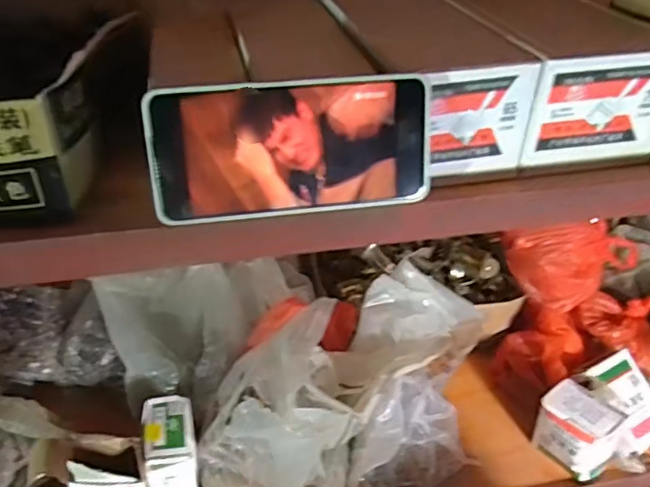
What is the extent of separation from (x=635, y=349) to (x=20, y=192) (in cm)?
71.9

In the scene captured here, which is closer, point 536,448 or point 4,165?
point 4,165

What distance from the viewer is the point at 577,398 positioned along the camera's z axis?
65.6cm

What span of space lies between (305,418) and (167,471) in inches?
8.46

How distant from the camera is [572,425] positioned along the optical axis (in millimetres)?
638

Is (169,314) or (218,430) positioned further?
(169,314)

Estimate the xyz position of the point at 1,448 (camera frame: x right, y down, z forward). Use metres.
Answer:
(-0.358, 0.227, 0.631)

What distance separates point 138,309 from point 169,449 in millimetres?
204

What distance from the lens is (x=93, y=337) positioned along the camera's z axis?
2.315 ft

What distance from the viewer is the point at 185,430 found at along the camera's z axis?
610 mm

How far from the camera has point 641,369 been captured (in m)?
0.737

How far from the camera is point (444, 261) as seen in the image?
83.4 cm

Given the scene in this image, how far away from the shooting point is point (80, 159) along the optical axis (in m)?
0.369

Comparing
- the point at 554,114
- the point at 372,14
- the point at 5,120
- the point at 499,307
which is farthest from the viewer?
the point at 499,307

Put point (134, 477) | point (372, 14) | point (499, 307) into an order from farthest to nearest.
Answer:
point (499, 307)
point (134, 477)
point (372, 14)

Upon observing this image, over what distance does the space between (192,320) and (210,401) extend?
0.107 m

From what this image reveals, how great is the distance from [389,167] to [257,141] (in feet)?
0.272

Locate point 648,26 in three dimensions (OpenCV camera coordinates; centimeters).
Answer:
(24.5, -16.4, 45.2)

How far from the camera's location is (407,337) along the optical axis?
632 mm

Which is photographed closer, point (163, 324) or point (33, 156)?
point (33, 156)

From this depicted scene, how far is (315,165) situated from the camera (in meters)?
0.350

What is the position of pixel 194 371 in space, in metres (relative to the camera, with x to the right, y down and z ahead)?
(-0.152, 0.149, 0.670)

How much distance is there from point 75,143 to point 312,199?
0.151 meters
